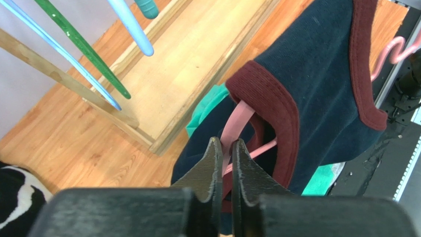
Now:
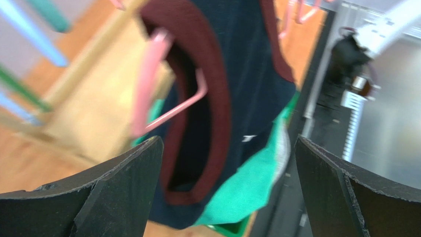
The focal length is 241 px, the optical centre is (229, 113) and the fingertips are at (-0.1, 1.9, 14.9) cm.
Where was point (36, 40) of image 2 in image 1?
[131, 26]
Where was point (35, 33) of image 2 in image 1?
[132, 19]
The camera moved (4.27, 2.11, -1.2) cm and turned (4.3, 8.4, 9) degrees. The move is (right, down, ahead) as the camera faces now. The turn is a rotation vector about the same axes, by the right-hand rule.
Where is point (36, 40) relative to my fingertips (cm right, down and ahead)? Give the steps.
Match in image 1: (131, 26)
Lens distortion: small
Corrected for the turn = (131, 26) rotated by (-4.3, -8.4, -9) degrees = (78, 60)
Shift in x = 78 − 36 = 42 px
Pixels from centre = 78 − 229 = -151 px
Depth = (focal length × move right − pixels from centre × move ahead) / shift = (241 × 4.27 − (-151) × (-1.2)) / 42 = (1029.07 − 181.2) / 42 = 847.87 / 42 = 20.2 cm
Right of the camera ≈ -16.5 cm
Down from the camera ≈ -6.2 cm
Offset = (right, down, depth) − fingertips = (-16.5, -6.2, 20.2) − (-0.1, 1.9, 14.9) = (-16.4, -8.1, 5.3) cm
Between the fingers? no
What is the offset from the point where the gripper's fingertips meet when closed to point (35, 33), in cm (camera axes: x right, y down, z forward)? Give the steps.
Match in image 1: (132, 19)
Lens distortion: small
Corrected for the turn = (132, 19) rotated by (-4.3, -8.4, -9) degrees = (78, 53)
Shift in x = 78 − 35 = 43 px
Pixels from centre = 78 − 229 = -151 px
Depth = (focal length × move right − pixels from centre × move ahead) / shift = (241 × 4.27 − (-151) × (-1.2)) / 43 = (1029.07 − 181.2) / 43 = 847.87 / 43 = 19.7 cm
Right of the camera ≈ -16.1 cm
Down from the camera ≈ -6.7 cm
Offset = (right, down, depth) − fingertips = (-16.1, -6.7, 19.7) − (-0.1, 1.9, 14.9) = (-16.0, -8.6, 4.8) cm
Between the fingers? no
